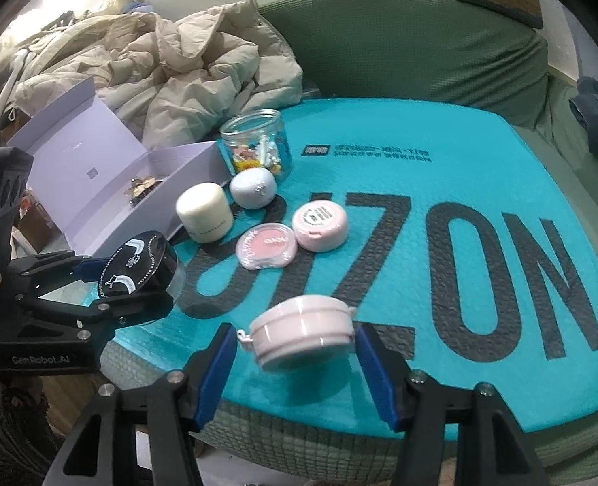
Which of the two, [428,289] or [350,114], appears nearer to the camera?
[428,289]

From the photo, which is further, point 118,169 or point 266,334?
point 118,169

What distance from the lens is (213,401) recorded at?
0.075m

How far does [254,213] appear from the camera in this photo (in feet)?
0.890

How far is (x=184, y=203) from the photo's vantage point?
0.739ft

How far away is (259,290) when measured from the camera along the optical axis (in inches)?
7.71

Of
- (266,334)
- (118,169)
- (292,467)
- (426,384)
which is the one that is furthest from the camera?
(118,169)

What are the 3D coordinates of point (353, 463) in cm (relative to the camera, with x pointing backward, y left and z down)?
(-11.3, -3.8, 14.5)

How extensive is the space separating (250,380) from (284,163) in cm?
24.2

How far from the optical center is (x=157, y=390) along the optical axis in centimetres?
6.1

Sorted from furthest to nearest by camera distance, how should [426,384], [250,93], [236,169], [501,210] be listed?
[250,93] → [236,169] → [501,210] → [426,384]

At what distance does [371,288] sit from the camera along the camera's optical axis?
0.179 meters

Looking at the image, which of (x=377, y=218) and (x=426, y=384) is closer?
(x=426, y=384)

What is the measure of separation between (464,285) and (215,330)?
199mm

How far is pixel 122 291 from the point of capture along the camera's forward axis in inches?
4.83

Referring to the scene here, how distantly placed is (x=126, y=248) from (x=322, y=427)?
0.580 feet

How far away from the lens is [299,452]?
12.5 centimetres

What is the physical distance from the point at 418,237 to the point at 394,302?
0.235 ft

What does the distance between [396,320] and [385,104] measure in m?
0.493

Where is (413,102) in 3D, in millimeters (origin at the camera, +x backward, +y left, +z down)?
(-458, -257, -323)

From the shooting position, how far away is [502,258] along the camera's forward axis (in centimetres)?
17.0

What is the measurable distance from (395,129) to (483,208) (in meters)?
0.218

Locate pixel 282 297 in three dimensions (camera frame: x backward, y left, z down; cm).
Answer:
(-18.8, 1.2, 4.1)
